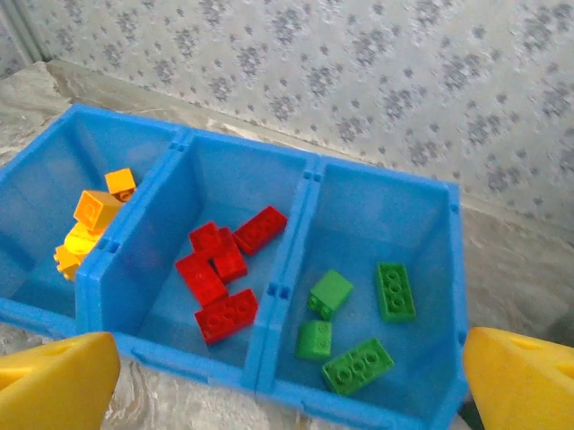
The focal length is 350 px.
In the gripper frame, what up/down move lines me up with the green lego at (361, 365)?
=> In the gripper's frame, the vertical correction needed to align with the green lego at (361, 365) is 7.9 inches down.
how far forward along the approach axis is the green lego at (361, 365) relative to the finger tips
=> Estimated 6.8 inches.
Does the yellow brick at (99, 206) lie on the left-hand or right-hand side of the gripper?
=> My answer: left.
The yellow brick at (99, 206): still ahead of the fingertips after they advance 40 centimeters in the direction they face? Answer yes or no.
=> no
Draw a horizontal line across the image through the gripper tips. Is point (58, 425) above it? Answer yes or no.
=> No.
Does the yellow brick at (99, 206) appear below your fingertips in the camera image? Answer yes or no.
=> No.
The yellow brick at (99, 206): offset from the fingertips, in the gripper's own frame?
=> It's 7.5 inches left, 2.8 inches down and 10.0 inches forward.
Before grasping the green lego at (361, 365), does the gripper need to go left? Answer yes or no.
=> no
